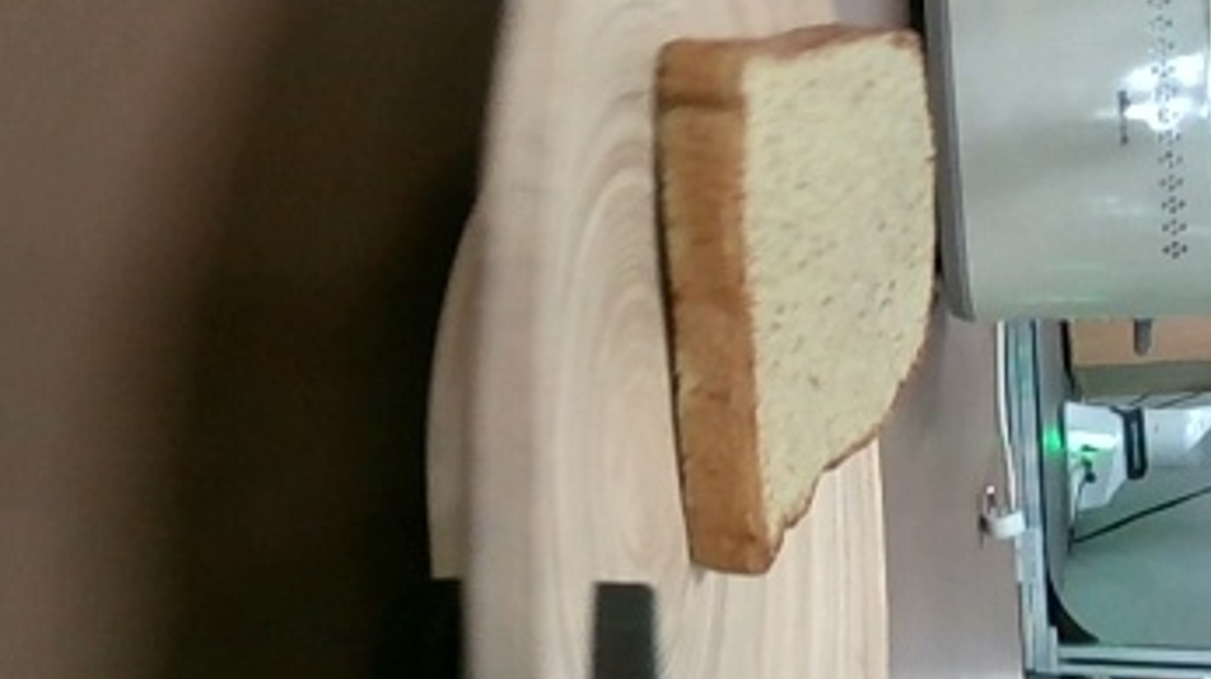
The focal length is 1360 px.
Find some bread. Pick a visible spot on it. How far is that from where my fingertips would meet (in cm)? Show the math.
Where the fingertips would meet: pixel (528, 661), depth ≈ 16.4 cm
Bread: pixel (806, 278), depth ≈ 30.0 cm
Forward = object depth − fingertip depth = 30.0 − 16.4 = 13.6 cm
Right of the fingertips ≈ 5.3 cm
Down from the fingertips ≈ -3.4 cm
Total distance = √(forward² + right² + down²) = √(13.6² + 5.3² + (-3.4)²) = 15.0 cm
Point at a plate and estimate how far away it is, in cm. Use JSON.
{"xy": [603, 134], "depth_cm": 24.6}
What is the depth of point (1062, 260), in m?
0.809
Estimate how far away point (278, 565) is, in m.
0.177
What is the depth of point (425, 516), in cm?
21.5
